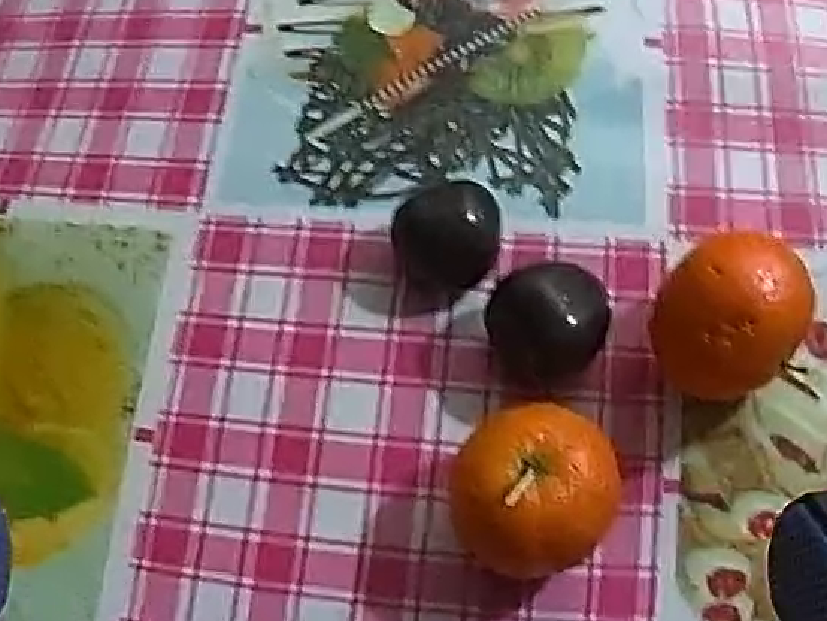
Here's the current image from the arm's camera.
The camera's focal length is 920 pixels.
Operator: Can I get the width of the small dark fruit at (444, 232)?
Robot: 0.025 m
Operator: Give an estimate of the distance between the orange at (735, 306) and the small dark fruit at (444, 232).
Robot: 0.070 m
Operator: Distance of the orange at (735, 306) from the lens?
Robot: 0.178 m
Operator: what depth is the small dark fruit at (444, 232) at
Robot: 0.214 m
